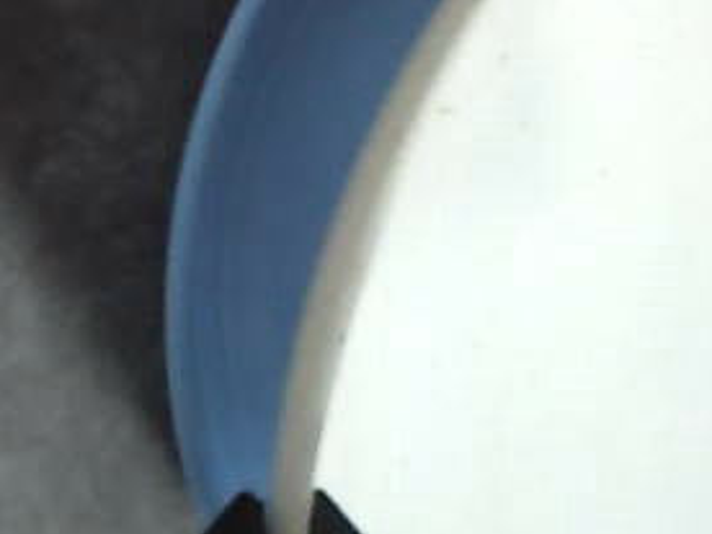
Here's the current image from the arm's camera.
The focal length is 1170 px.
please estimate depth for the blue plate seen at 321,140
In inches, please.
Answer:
Roughly 8.4 inches from the viewpoint.
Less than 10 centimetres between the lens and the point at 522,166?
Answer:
no
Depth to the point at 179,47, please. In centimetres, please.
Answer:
19.7 centimetres from the camera.
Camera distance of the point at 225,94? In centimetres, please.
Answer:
Its depth is about 19.4 centimetres.
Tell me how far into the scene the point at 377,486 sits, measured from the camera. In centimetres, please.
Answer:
Approximately 15.0 centimetres.
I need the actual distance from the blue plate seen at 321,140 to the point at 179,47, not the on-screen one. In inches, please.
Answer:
About 1.3 inches, straight-line.
